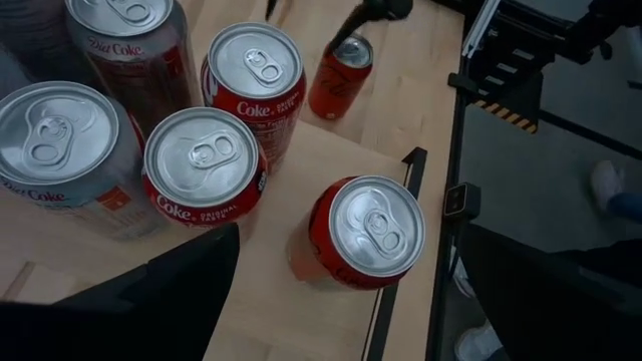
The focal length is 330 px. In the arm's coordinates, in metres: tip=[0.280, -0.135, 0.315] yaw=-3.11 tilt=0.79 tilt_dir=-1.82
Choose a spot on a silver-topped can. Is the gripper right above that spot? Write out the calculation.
Silver-topped can: pixel (355, 247)
Going straight down, the gripper lands at: (279, 288)
Gap right in the picture: about 0.020 m
Gap up in the picture: about 0.010 m
Picture right, in the arm's axes = (cos(yaw), sin(yaw)) = (cos(-3.11), sin(-3.11)) = (-1.000, -0.032)
Picture up, in the arm's axes = (-sin(yaw), cos(yaw)) = (0.032, -1.000)
Move = gap right * picture right + gap up * picture up = 0.020 * (-1.000, -0.032) + 0.010 * (0.032, -1.000) = (-0.020, -0.011) m
New position = tip + move = (0.280, -0.135) + (-0.020, -0.011) = (0.260, -0.146) m
Distance to move = sqrt((-0.020)^2 + (-0.011)^2) = 0.023 m
Lined up (within 0.02 m)? 0.023 >= 0.02, so no
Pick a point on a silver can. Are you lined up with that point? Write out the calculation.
Silver can: pixel (70, 145)
Going straight down, the gripper lands at: (279, 288)
Gap right in the picture: about -0.117 m
Gap up in the picture: about 0.051 m
Picture right, in the arm's axes = (cos(yaw), sin(yaw)) = (cos(-3.11), sin(-3.11)) = (-1.000, -0.032)
Picture up, in the arm's axes = (-sin(yaw), cos(yaw)) = (0.032, -1.000)
Move = gap right * picture right + gap up * picture up = -0.117 * (-1.000, -0.032) + 0.051 * (0.032, -1.000) = (0.119, -0.047) m
New position = tip + move = (0.280, -0.135) + (0.119, -0.047) = (0.399, -0.182) m
Distance to move = sqrt(0.119^2 + (-0.047)^2) = 0.128 m
Lined up (within 0.02 m)? 0.128 >= 0.02, so no
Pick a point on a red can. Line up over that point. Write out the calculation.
Red can: pixel (344, 69)
Going straight down, the gripper lands at: (279, 288)
Gap right in the picture: about 0.070 m
Gap up in the picture: about 0.261 m
Picture right, in the arm's axes = (cos(yaw), sin(yaw)) = (cos(-3.11), sin(-3.11)) = (-1.000, -0.032)
Picture up, in the arm's axes = (-sin(yaw), cos(yaw)) = (0.032, -1.000)
Move = gap right * picture right + gap up * picture up = 0.070 * (-1.000, -0.032) + 0.261 * (0.032, -1.000) = (-0.062, -0.263) m
New position = tip + move = (0.280, -0.135) + (-0.062, -0.263) = (0.218, -0.398) m
Distance to move = sqrt((-0.062)^2 + (-0.263)^2) = 0.270 m
Lined up before the move (within 0.02 m)? 0.270 >= 0.02, so no
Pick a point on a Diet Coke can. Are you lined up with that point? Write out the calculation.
Diet Coke can: pixel (130, 34)
Going straight down, the gripper lands at: (279, 288)
Gap right in the picture: about -0.104 m
Gap up in the picture: about 0.119 m
Picture right, in the arm's axes = (cos(yaw), sin(yaw)) = (cos(-3.11), sin(-3.11)) = (-1.000, -0.032)
Picture up, in the arm's axes = (-sin(yaw), cos(yaw)) = (0.032, -1.000)
Move = gap right * picture right + gap up * picture up = -0.104 * (-1.000, -0.032) + 0.119 * (0.032, -1.000) = (0.108, -0.116) m
New position = tip + move = (0.280, -0.135) + (0.108, -0.116) = (0.388, -0.251) m
Distance to move = sqrt(0.108^2 + (-0.116)^2) = 0.158 m
Lined up (within 0.02 m)? 0.158 >= 0.02, so no
